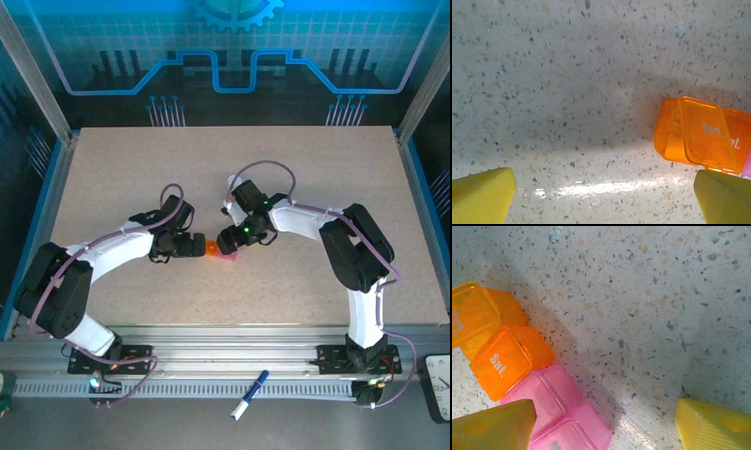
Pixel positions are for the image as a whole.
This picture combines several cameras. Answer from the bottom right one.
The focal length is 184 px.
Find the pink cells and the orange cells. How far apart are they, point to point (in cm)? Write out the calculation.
Pink cells: at (559, 408), depth: about 9.1 cm
Orange cells: at (503, 359), depth: about 9.5 cm
Gap in the image plane: about 3.9 cm
Depth gap = 9.5 - 9.1 = 0.4 cm
Straight-line distance = sqrt(gap in the image plane^2 + depth gap^2) = sqrt(3.9^2 + 0.4^2) = 3.9 cm
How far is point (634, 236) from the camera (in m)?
0.09
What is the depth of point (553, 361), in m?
0.11
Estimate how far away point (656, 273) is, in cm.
9.0
